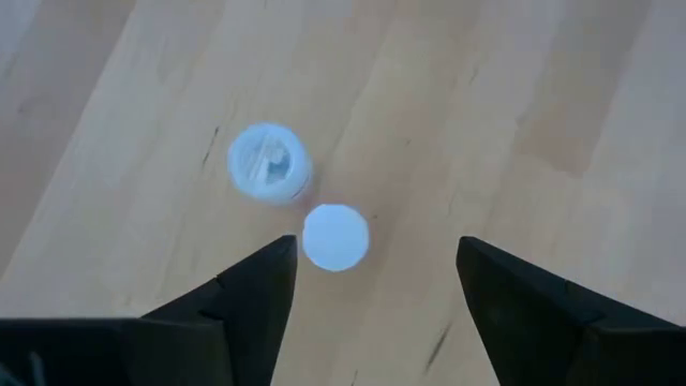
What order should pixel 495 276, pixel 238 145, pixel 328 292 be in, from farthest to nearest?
pixel 328 292
pixel 238 145
pixel 495 276

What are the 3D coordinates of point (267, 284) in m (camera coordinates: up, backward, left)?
(-0.021, -0.080, 0.018)

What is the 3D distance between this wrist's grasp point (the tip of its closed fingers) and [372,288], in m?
0.093

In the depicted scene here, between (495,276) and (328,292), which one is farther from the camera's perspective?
(328,292)

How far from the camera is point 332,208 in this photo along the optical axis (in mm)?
139

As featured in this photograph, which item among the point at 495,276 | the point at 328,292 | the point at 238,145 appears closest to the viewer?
the point at 495,276

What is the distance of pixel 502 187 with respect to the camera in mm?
202

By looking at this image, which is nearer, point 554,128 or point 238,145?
point 238,145

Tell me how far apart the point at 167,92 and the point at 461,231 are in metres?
0.187

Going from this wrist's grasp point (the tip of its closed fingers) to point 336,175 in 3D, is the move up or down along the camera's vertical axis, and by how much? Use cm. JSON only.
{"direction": "up", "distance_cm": 3.1}

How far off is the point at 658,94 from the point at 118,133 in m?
0.320

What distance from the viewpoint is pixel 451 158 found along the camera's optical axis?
0.661 feet

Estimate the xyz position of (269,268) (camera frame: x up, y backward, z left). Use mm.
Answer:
(-17, -82, 18)

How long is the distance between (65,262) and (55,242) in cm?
1.2

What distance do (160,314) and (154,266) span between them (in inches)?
6.00

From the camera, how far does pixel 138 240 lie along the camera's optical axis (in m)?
0.193

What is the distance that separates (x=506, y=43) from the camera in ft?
0.675

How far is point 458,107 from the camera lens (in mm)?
203

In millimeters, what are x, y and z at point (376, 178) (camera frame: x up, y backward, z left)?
(10, -199, -18)

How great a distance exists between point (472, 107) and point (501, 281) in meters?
0.148

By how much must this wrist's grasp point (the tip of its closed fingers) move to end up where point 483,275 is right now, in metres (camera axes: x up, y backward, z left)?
(-0.001, 0.022, -0.025)

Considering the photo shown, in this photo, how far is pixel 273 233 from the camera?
7.71 inches

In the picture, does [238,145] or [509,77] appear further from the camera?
[509,77]

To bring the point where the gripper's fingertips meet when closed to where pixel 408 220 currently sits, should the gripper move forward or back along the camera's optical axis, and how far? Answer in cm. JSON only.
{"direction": "forward", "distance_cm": 8.9}

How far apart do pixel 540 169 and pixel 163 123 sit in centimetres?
22.1

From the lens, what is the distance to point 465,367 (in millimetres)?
195

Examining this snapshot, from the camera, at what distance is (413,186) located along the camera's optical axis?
0.200 m
